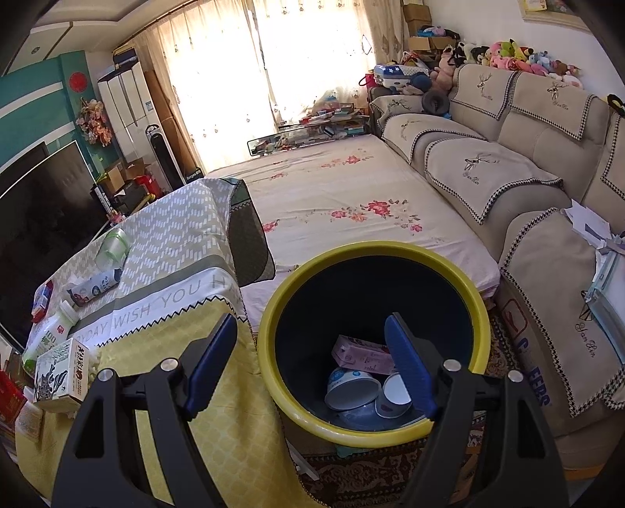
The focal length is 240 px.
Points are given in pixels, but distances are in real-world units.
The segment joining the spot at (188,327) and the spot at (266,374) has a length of 85 millimeters.
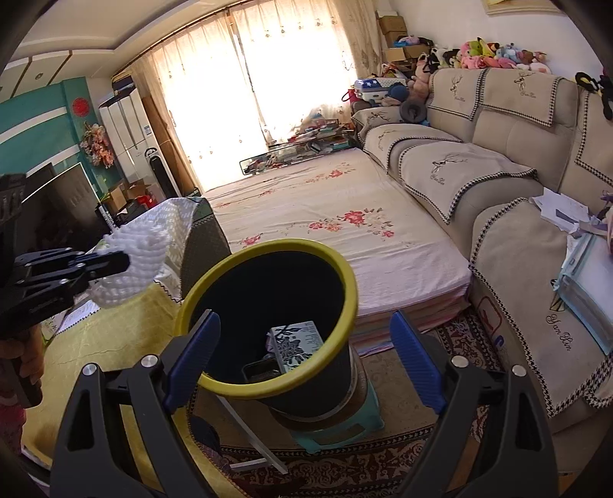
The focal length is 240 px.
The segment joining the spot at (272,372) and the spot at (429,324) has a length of 702 millimeters.
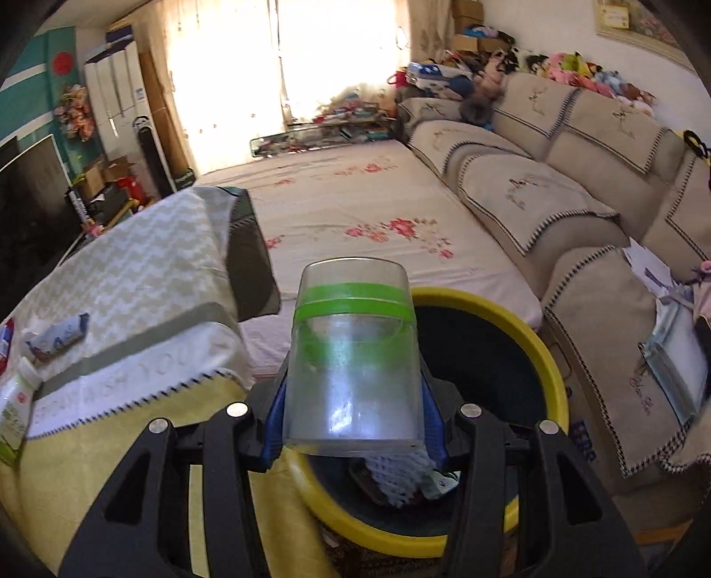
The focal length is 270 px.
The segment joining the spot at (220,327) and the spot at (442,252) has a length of 951 millimeters.
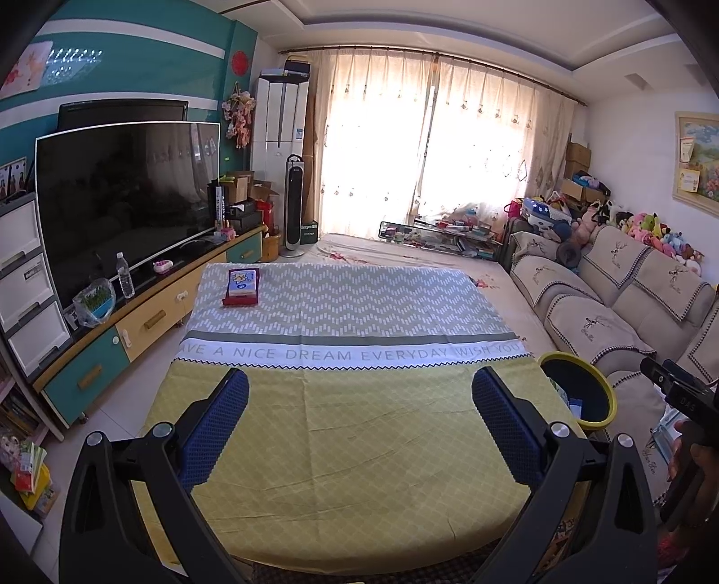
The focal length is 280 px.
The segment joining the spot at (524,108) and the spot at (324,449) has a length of 3359 millimeters.
